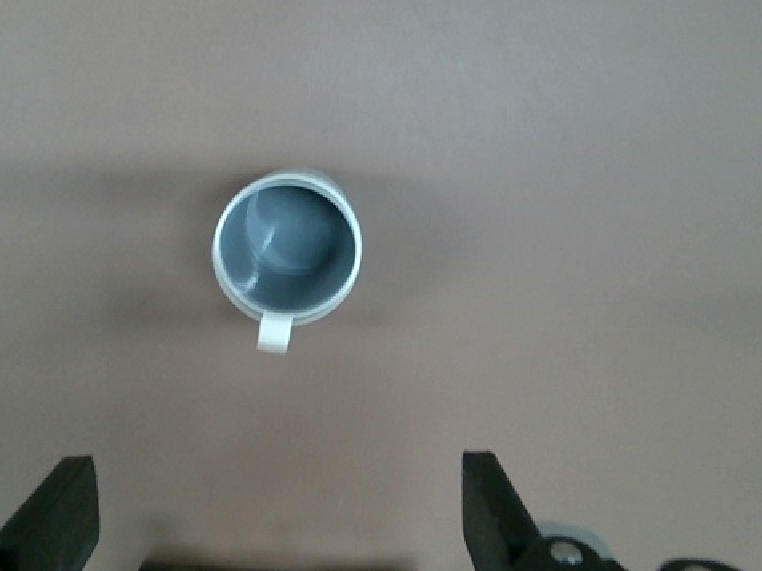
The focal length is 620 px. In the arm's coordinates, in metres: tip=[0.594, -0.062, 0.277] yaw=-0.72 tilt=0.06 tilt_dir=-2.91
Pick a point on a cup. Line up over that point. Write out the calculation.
Cup: pixel (287, 251)
Going straight down, the gripper lands at: (314, 267)
Gap right in the picture ≈ -0.019 m
Gap up in the picture ≈ 0.009 m
Picture right, in the arm's axes = (cos(yaw), sin(yaw)) = (cos(-0.72), sin(-0.72)) = (0.752, -0.659)
Picture up, in the arm's axes = (-sin(yaw), cos(yaw)) = (0.659, 0.752)
Move = gap right · picture right + gap up · picture up = -0.019 · (0.752, -0.659) + 0.009 · (0.659, 0.752) = (-0.008, 0.019) m
Target = tip + move = (0.594, -0.062) + (-0.008, 0.019) = (0.586, -0.043) m
Distance to move = √((-0.008)² + 0.019²) = 0.021 m
Lined up to begin with (within 0.02 m)? 0.021 ≥ 0.02, so no
